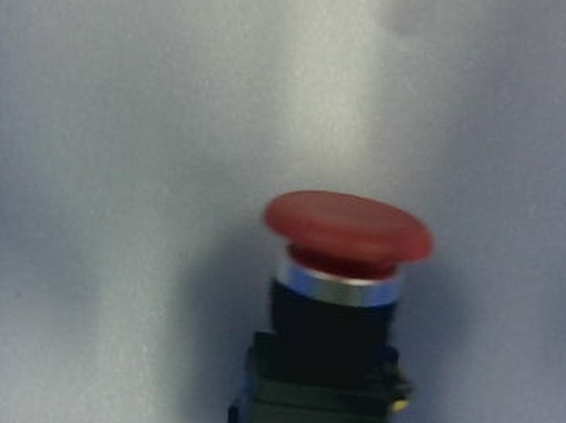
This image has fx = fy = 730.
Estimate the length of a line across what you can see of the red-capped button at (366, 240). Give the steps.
Physical size ~ 4.0 cm
Edges: (266, 215), (427, 255)
Apparent size = sqrt((427 - 266)**2 + (255 - 215)**2) = 166 px
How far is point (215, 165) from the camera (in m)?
0.183
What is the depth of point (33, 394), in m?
0.194
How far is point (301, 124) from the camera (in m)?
0.181
